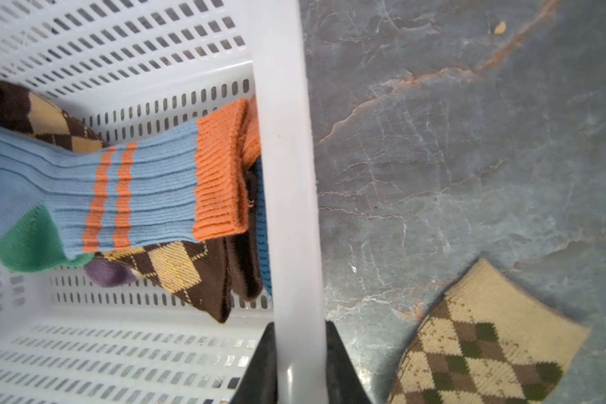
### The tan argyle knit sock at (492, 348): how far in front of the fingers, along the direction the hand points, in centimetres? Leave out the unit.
3.5

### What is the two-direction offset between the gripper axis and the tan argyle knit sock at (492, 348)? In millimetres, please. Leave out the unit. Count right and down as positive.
124, 57

